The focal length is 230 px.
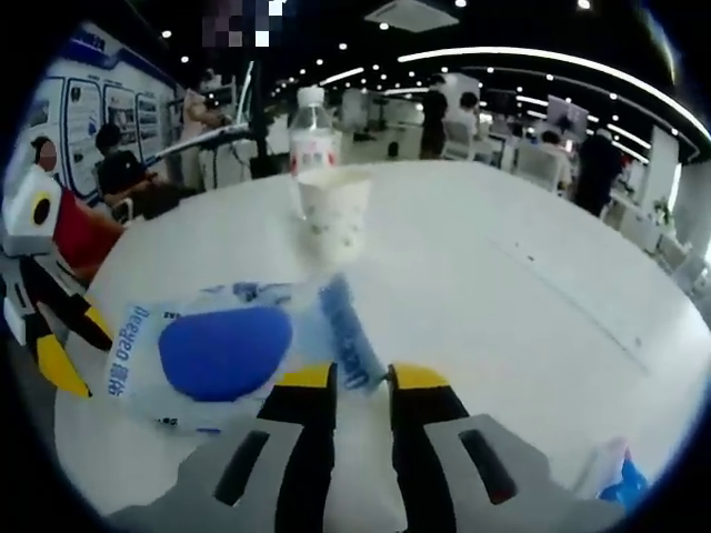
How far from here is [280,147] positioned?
5.950 feet

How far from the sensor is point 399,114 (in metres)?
4.311

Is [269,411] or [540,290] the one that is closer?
[269,411]

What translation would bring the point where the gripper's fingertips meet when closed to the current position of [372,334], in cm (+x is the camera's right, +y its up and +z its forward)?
(-0.3, 0.4, 3.3)

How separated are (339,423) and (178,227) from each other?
15.21 inches

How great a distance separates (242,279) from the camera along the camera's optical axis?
0.206m

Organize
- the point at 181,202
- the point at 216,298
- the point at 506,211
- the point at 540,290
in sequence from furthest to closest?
the point at 181,202
the point at 506,211
the point at 540,290
the point at 216,298

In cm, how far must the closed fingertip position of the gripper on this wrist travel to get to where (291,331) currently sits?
6.2

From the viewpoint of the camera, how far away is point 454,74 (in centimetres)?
378.1

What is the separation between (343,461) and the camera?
8.8cm

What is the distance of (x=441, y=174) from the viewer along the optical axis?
0.562 m

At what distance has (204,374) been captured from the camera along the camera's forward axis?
11.2 cm

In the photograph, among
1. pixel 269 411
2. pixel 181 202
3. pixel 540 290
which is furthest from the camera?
pixel 181 202

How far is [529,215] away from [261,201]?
50.4 centimetres

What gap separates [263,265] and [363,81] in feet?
17.625

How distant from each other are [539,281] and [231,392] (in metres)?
0.297

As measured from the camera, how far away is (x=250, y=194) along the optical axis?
414 mm

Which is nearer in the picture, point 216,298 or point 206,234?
point 216,298

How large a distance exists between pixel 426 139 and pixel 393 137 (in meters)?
1.829

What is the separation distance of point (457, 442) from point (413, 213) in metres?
0.317

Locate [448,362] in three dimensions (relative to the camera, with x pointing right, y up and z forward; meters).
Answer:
(0.058, -0.067, 0.140)

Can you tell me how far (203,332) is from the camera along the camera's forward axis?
0.140 metres

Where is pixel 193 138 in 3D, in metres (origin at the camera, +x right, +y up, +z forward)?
(-0.433, 0.320, 0.434)

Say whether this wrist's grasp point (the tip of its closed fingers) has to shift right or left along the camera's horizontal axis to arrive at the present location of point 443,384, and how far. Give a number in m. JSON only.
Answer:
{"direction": "right", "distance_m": 0.024}

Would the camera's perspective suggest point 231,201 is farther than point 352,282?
Yes

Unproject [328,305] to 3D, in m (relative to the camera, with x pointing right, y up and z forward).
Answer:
(-0.024, -0.032, 0.167)

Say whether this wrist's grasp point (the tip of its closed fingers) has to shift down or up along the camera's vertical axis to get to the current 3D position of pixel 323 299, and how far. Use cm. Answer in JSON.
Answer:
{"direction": "up", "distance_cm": 2.7}
